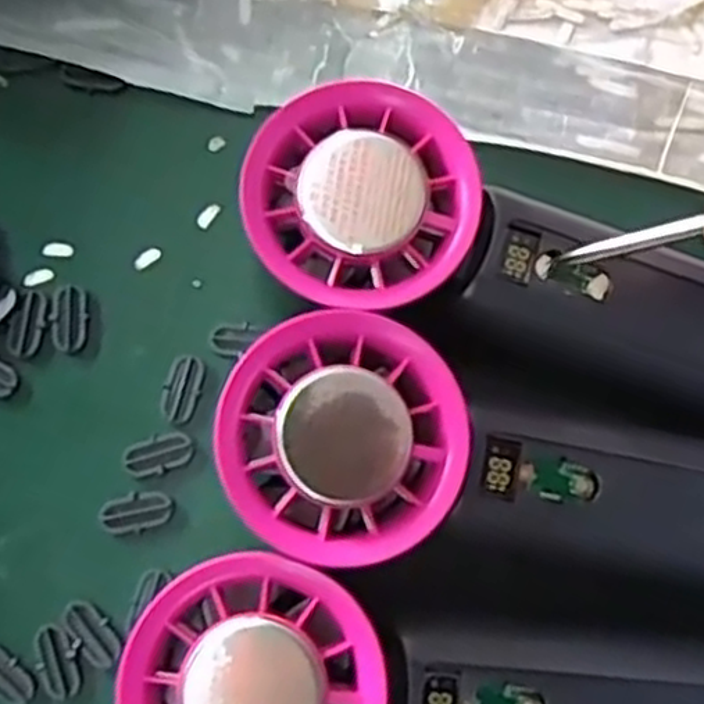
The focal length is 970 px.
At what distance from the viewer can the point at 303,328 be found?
0.226 metres

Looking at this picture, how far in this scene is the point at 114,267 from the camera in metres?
0.283

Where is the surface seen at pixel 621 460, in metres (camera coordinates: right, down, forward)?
(0.066, 0.026, 0.239)

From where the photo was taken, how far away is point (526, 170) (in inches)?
11.32

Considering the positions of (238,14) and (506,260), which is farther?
(238,14)

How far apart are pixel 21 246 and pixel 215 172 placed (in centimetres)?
6.1

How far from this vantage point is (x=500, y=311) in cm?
24.8

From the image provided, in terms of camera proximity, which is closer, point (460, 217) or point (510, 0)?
point (460, 217)

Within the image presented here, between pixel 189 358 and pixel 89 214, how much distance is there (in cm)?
5.4

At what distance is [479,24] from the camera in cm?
29.4

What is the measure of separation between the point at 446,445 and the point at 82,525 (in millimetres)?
108

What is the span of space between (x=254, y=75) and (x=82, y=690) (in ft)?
0.593

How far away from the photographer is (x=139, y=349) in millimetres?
278

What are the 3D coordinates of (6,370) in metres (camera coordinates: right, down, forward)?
(-0.098, 0.005, 0.275)

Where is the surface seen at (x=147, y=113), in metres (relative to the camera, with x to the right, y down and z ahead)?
(-0.062, -0.072, 0.291)

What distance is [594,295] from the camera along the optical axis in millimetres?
247

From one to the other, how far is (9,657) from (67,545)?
3.2 cm

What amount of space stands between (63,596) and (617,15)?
23.5 centimetres

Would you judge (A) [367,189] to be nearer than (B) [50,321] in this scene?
Yes

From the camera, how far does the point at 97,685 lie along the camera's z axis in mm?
262

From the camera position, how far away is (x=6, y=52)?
29.0cm
